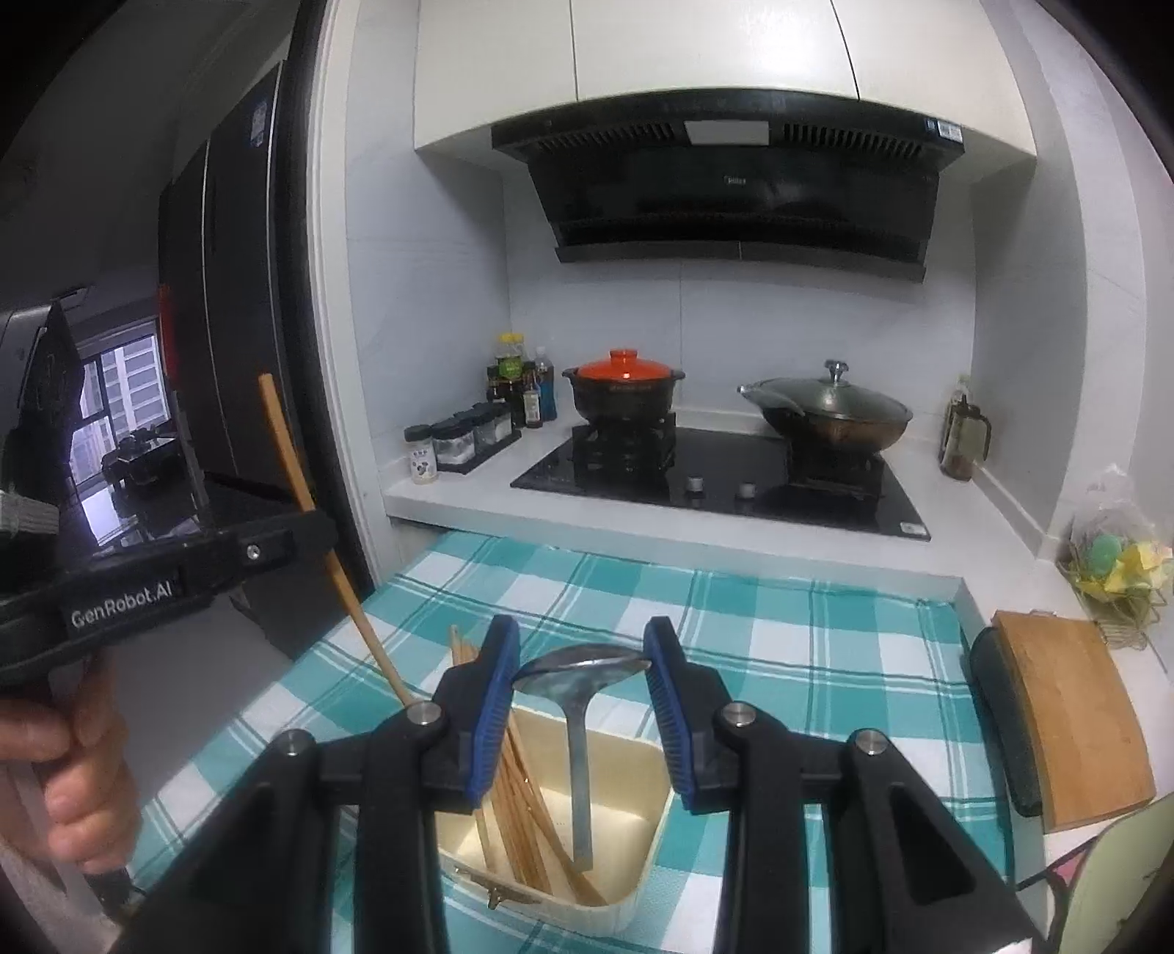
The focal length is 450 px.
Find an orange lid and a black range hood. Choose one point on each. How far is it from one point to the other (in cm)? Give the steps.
Orange lid: pixel (624, 368), depth ~ 84.2 cm
Black range hood: pixel (734, 191), depth ~ 71.3 cm
Gap across the image ~ 44.0 cm
Depth gap = 84.2 - 71.3 = 12.9 cm
Total distance = sqrt(gap across the image**2 + depth gap**2) = sqrt(44.0**2 + 12.9**2) = 45.9 cm
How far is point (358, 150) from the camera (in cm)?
56.9
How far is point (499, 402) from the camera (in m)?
1.06
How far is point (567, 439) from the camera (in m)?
1.04
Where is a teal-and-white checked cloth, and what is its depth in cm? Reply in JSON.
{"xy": [808, 646], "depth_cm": 48.7}
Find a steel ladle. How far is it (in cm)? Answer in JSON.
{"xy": [580, 683], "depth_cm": 11.6}
